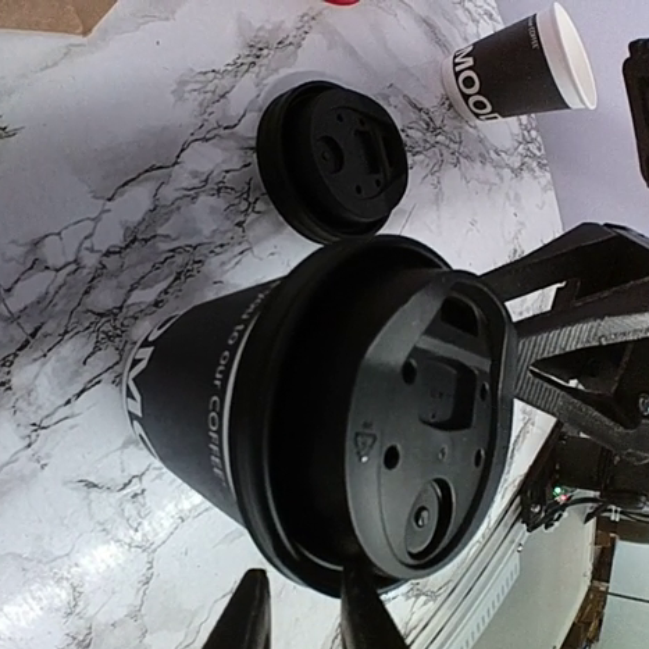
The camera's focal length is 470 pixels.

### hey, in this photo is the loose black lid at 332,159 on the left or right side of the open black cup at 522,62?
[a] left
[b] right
a

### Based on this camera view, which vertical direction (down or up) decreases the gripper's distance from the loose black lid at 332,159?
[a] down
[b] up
b

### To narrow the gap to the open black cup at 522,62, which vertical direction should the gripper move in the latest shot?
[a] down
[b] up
b

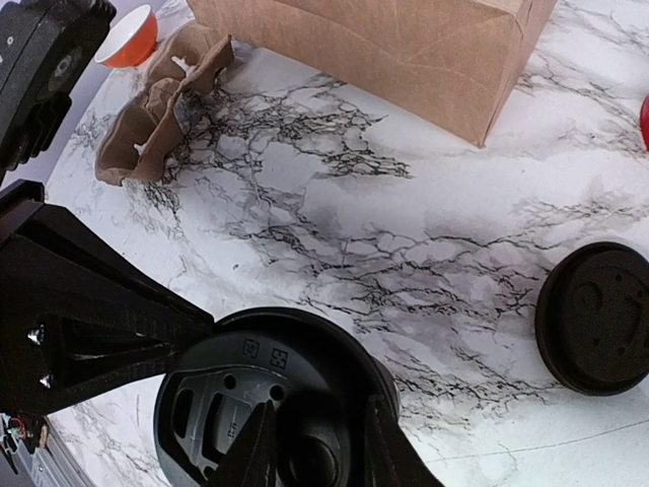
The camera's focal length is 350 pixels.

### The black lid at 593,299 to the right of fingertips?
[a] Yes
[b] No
a

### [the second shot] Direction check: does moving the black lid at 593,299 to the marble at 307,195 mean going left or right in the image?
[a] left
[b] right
a

